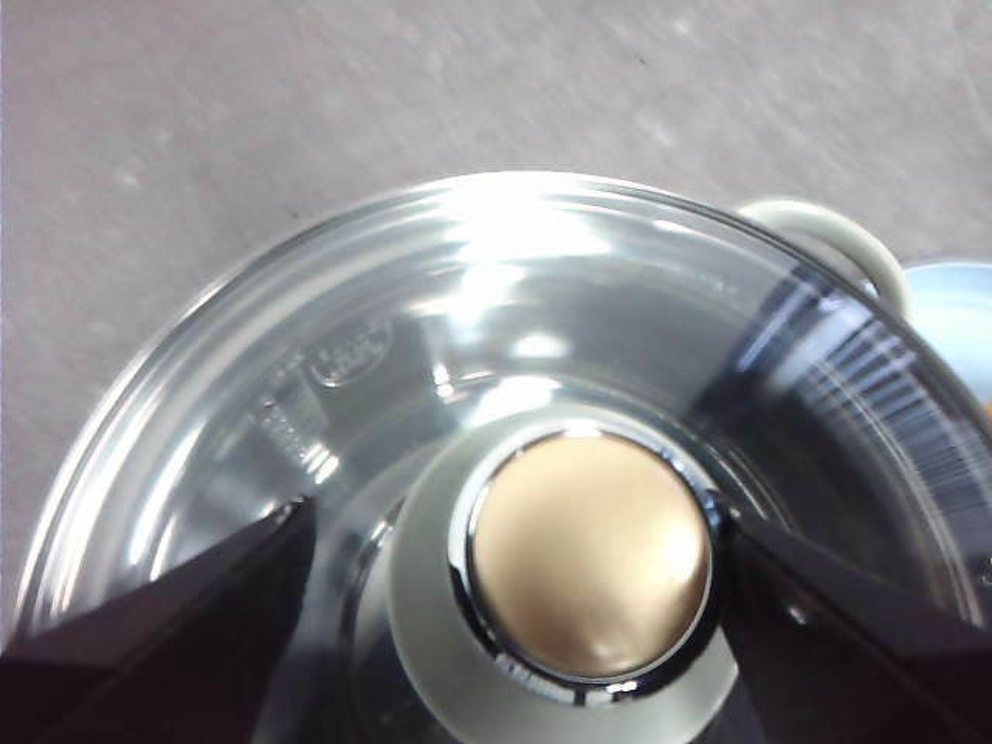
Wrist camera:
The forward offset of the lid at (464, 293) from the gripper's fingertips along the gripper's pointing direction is 0.098 m.
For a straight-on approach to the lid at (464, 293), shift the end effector 0.013 m to the left and 0.018 m up.
